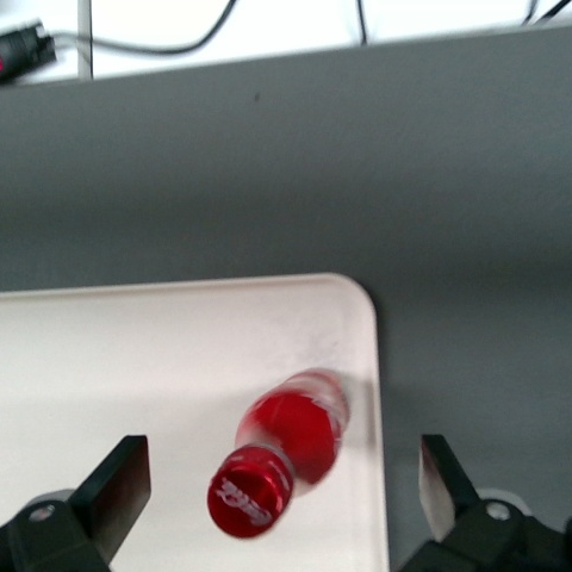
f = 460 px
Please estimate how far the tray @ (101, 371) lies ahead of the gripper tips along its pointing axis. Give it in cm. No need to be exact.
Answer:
20 cm or so.
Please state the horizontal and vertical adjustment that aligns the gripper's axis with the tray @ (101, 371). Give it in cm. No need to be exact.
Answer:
The gripper should go 15 cm left and 4 cm down.
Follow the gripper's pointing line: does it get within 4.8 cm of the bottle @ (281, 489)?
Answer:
Yes
